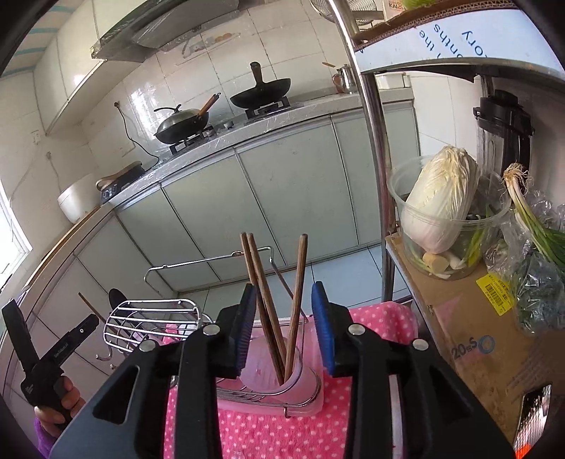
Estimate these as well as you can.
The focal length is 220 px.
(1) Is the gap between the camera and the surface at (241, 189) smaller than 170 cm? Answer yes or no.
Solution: Yes
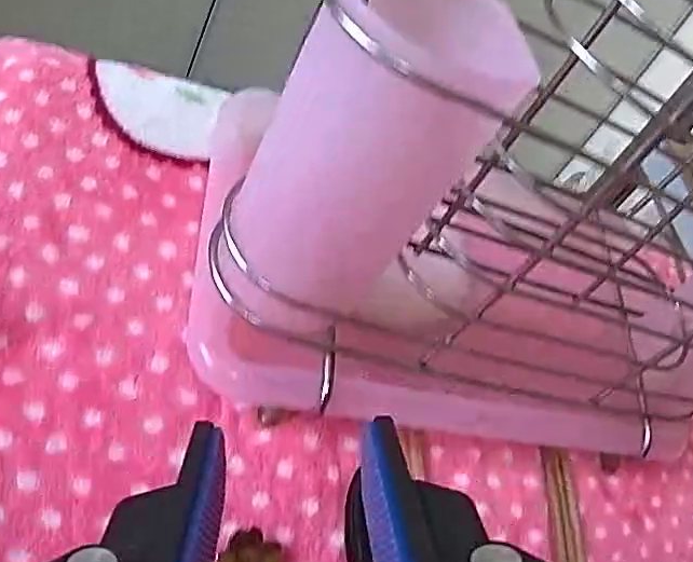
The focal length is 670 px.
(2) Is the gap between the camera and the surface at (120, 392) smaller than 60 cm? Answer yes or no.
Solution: Yes
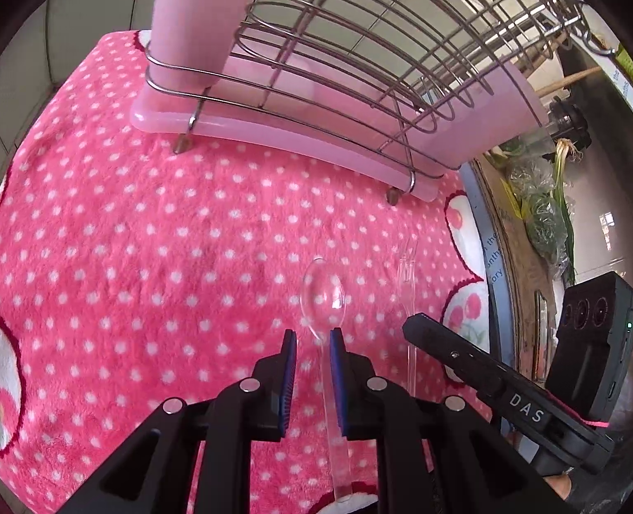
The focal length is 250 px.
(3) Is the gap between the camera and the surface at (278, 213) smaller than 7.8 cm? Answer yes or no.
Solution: No
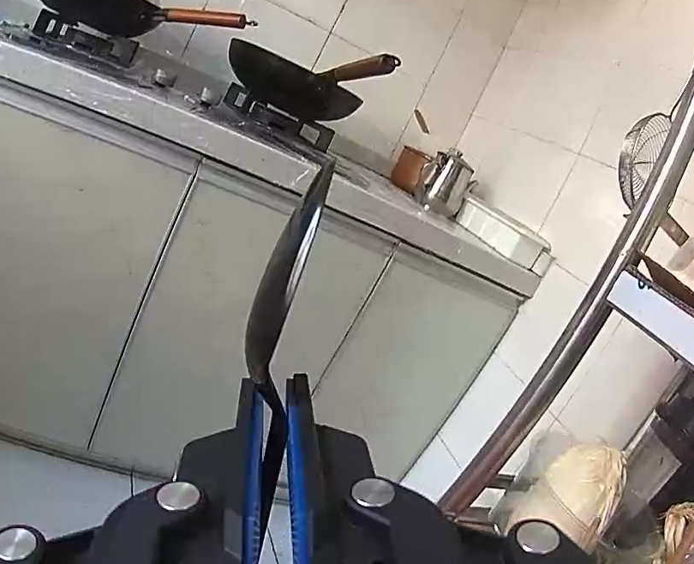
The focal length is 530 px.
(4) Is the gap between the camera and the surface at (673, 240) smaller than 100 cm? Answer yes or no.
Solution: Yes
